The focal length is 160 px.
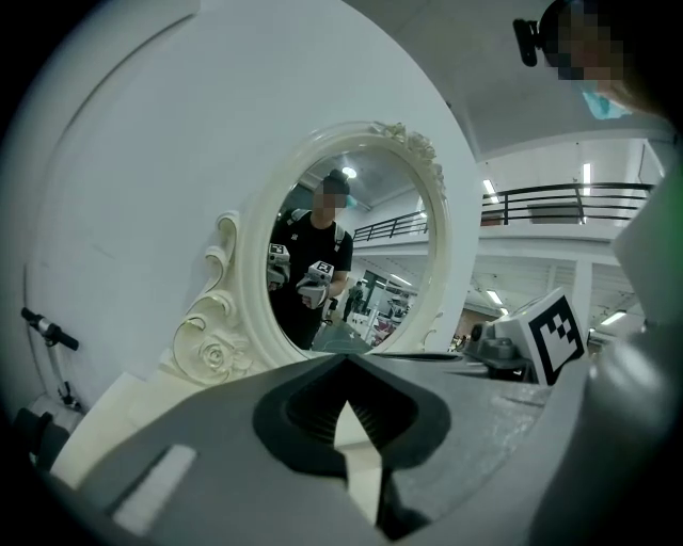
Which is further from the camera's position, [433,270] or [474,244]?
[474,244]

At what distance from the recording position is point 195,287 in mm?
234

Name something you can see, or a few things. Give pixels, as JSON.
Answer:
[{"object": "oval mirror", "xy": [352, 213]}]

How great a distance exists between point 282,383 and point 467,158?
1075 millimetres

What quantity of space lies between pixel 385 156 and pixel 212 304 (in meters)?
0.48

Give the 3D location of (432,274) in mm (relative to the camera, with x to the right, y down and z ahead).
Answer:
(280, -1, 471)

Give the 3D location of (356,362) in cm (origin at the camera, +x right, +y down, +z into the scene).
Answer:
(0.8, 5.6, 9.6)

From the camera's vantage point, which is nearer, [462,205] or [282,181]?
[282,181]

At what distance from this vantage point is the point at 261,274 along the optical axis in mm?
239

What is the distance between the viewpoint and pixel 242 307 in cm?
23.3

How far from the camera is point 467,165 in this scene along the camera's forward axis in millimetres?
590

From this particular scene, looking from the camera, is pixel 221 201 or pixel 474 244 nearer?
pixel 221 201

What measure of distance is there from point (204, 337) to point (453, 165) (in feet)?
2.89

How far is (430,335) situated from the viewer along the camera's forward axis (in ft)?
1.56

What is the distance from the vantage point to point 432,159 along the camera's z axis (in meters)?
0.37

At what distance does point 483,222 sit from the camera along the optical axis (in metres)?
2.30

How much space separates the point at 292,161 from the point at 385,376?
321mm

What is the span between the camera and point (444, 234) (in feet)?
1.46
